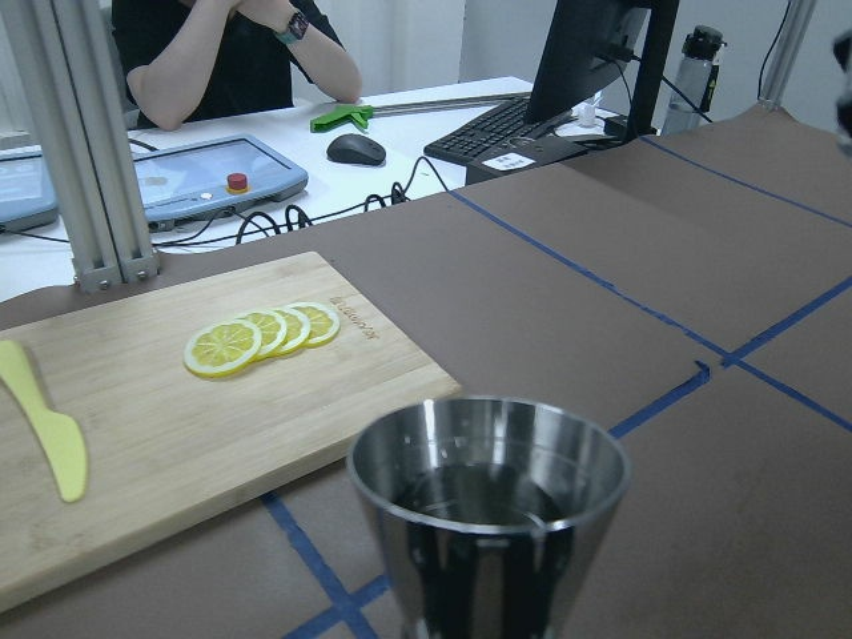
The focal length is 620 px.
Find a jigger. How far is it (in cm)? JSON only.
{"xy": [489, 493], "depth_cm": 13.4}
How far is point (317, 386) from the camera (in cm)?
45.0
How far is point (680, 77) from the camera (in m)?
1.18
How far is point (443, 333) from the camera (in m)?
0.54
